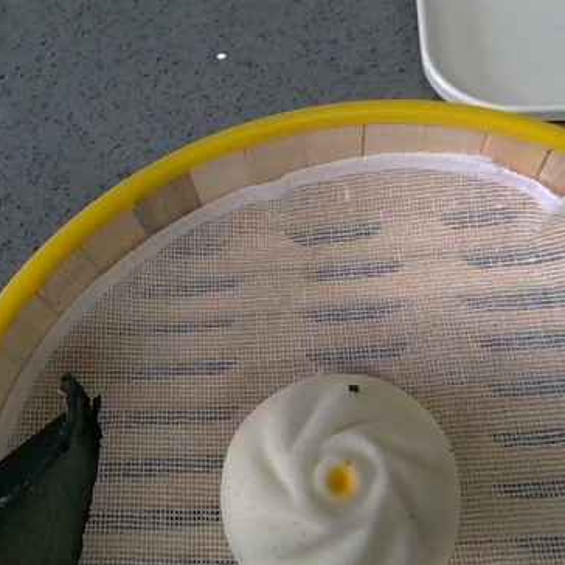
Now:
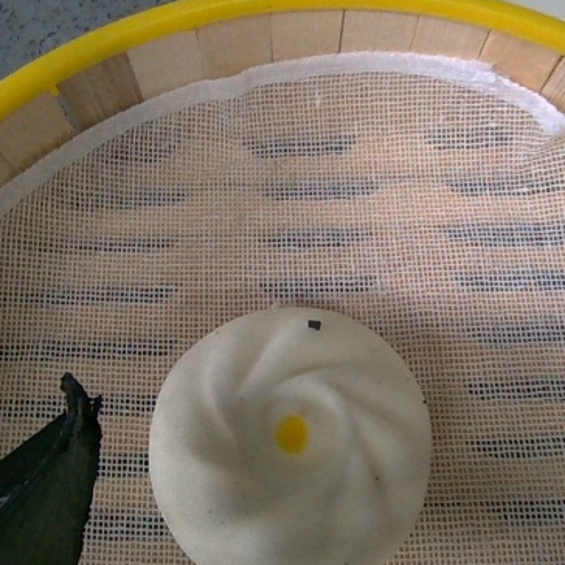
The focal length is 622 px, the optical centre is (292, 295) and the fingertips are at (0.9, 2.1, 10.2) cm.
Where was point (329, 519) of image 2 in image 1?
[375, 552]
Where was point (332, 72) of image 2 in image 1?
[358, 171]
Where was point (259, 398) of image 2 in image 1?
[311, 451]
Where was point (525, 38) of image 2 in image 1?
[517, 137]
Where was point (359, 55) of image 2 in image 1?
[379, 156]
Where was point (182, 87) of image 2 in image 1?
[233, 193]
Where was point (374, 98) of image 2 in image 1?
[395, 190]
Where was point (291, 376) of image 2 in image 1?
[336, 432]
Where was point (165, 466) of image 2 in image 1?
[235, 512]
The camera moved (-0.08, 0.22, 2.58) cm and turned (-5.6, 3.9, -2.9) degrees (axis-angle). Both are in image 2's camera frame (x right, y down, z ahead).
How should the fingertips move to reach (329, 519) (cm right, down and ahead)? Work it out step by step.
Match in image 1: (375, 552)
Lens distortion: small
Corrected for the turn = (375, 552) rotated by (5.6, -3.9, 2.9) degrees = (319, 485)
Parallax in y = 485 - 519 = -34 px
Pixels from centre = 485 - 295 = 190 px
Depth = (focal length * move down - pixels from centre * move ahead) / parallax = (622 * 0.22 - 190 * 2.58) / (-34) = (136.84 - 490.2) / (-34) = -353.36 / (-34) = 10.4 cm
Right of the camera = (x - centre x) * depth / focal length = (329 - 292) * 10.4 / 622 = 0.6 cm
Down from the camera = (y - centre y) * depth / focal length = (519 - 295) * 10.4 / 622 = 3.7 cm
From the fingertips = (right, down, depth) - fingertips = (0.6, 3.7, 10.4) - (0.9, 2.1, 10.2) = (-0.3, 1.6, 0.2) cm
Is that point where the fingertips would close? maybe
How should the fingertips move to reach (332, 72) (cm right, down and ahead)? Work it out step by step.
Match in image 1: (358, 171)
Lens distortion: small
Corrected for the turn = (358, 171) rotated by (5.6, -3.9, 2.9) degrees = (324, 110)
Parallax in y = 110 - 72 = 38 px
Pixels from centre = 110 - 295 = -185 px
Depth = (focal length * move down - pixels from centre * move ahead) / parallax = (622 * 0.22 - (-185) * 2.58) / 38 = (136.84 - (-477.3)) / 38 = 614.14 / 38 = 16.2 cm
Right of the camera = (x - centre x) * depth / focal length = (332 - 292) * 16.2 / 622 = 1.0 cm
Down from the camera = (y - centre y) * depth / focal length = (72 - 295) * 16.2 / 622 = -5.8 cm
From the fingertips = (right, down, depth) - fingertips = (1.0, -5.8, 16.2) - (0.9, 2.1, 10.2) = (0.1, -7.9, 6.0) cm
Is that point where the fingertips would close? no
